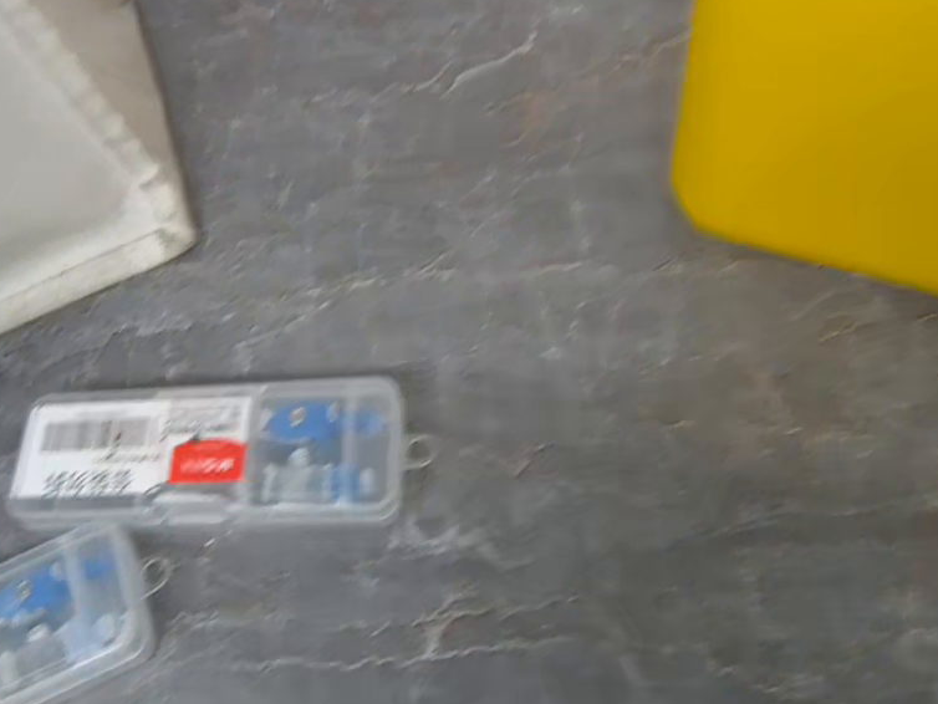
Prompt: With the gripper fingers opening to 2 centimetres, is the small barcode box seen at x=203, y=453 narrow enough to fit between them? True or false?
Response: false

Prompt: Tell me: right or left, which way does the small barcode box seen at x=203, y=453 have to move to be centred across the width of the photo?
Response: right

